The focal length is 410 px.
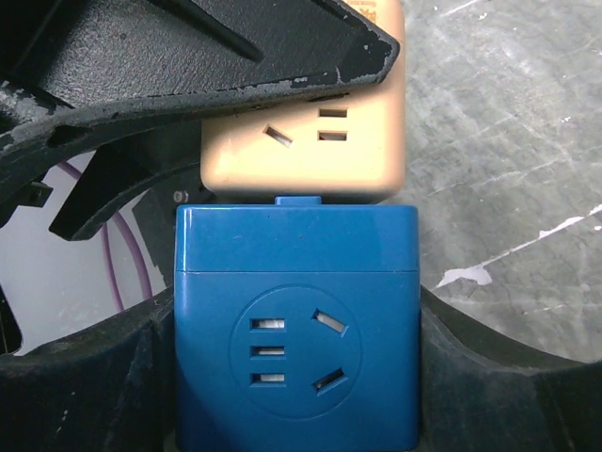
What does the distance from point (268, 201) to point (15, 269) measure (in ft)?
1.978

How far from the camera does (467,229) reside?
23.8 centimetres

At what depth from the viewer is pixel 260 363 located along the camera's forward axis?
0.093 metres

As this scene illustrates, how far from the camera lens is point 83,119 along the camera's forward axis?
8.5 centimetres

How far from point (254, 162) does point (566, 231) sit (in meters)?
0.188

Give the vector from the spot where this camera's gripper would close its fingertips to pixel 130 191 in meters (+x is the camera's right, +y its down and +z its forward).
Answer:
(-0.068, -0.032, 0.014)

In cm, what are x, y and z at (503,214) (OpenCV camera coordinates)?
(11.6, -0.7, 22.7)

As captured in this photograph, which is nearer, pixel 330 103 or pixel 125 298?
pixel 330 103

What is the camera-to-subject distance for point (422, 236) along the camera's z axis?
0.254 m

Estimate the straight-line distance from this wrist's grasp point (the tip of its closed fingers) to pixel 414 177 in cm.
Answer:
13.7

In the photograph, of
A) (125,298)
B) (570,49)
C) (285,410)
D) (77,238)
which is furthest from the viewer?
(125,298)

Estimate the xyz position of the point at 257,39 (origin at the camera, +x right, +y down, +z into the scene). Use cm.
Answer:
(-1.0, -4.5, 9.8)

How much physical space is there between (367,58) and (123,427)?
9.6 cm

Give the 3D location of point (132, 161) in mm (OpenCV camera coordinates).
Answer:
(-66, -25, 162)

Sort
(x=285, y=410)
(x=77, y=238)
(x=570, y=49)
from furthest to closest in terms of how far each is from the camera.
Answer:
1. (x=570, y=49)
2. (x=77, y=238)
3. (x=285, y=410)

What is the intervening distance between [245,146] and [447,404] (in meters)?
0.073

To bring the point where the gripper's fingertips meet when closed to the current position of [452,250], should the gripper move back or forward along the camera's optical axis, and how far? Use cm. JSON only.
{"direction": "forward", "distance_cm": 9.4}

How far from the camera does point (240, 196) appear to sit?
0.355ft

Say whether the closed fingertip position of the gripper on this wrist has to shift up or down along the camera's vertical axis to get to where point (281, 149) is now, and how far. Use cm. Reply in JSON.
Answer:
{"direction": "up", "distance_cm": 3.7}

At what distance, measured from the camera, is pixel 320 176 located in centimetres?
10.1

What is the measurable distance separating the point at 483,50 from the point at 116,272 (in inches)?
15.49

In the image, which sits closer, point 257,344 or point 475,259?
point 257,344

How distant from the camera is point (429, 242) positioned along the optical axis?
0.252m

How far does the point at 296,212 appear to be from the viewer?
0.316ft

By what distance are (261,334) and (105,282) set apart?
16.07 inches

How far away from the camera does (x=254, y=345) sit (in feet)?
0.307

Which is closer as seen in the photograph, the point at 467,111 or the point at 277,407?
the point at 277,407
